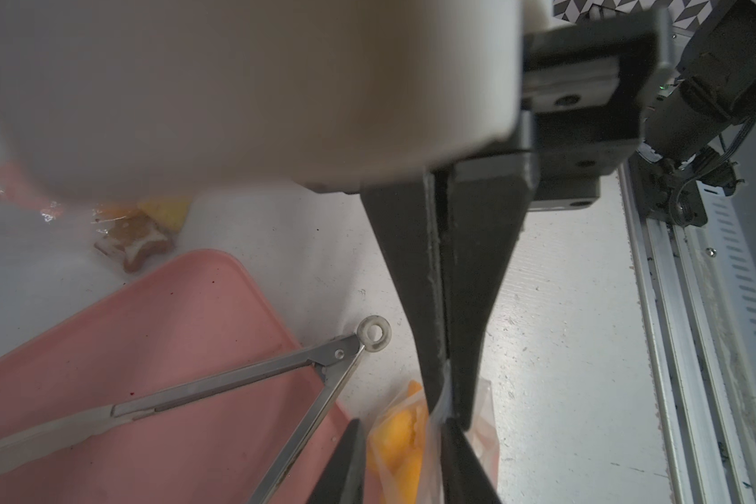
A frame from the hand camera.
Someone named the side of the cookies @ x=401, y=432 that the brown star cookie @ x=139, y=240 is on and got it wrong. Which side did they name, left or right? right
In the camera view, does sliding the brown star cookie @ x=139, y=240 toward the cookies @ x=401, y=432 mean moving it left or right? right
